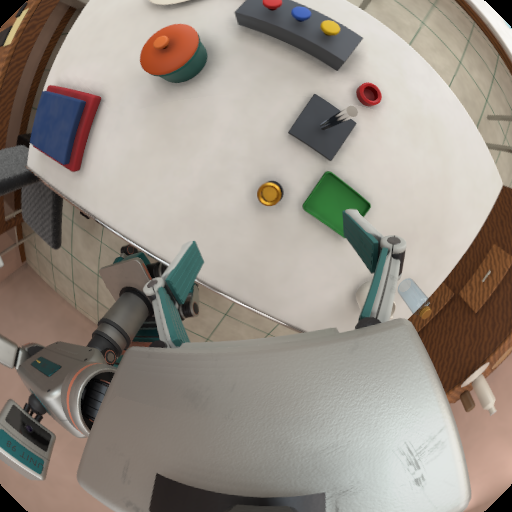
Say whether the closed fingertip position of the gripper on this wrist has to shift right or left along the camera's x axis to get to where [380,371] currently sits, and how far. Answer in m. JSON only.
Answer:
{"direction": "right", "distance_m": 0.017}

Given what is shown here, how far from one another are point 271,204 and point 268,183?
0.04 m

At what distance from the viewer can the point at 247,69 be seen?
0.977 ft

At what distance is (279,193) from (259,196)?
40 millimetres

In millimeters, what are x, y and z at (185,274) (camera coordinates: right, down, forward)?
(-55, 14, 154)

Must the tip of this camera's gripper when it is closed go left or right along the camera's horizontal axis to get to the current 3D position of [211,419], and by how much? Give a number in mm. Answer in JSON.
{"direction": "left", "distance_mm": 21}

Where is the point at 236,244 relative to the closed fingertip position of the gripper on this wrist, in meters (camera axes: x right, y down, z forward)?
(-0.057, -0.013, 0.309)

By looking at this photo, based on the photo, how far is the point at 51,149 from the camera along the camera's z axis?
318mm

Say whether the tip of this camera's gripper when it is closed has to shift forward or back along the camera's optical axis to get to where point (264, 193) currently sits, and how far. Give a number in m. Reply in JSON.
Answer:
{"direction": "forward", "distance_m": 0.235}

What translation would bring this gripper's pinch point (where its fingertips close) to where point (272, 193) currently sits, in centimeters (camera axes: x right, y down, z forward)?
(2.2, -11.3, 23.4)

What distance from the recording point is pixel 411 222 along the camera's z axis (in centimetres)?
41.4

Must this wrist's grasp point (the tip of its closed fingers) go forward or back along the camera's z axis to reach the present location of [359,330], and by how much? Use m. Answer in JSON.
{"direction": "back", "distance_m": 0.124}

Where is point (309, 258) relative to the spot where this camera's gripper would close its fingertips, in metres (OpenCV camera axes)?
(0.117, 0.019, 0.311)

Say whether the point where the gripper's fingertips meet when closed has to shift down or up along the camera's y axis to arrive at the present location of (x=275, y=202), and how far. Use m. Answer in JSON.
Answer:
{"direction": "up", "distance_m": 0.093}

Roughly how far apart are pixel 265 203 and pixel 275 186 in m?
0.04

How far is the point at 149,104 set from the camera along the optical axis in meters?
0.34

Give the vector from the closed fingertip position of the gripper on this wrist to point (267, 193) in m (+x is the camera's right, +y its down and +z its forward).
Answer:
(0.012, -0.113, 0.235)

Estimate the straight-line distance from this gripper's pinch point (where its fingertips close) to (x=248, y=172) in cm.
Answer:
28.2

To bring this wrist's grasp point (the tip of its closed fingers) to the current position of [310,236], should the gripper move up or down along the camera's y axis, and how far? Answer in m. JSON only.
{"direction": "up", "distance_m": 0.031}

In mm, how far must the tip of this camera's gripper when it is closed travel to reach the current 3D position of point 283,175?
279
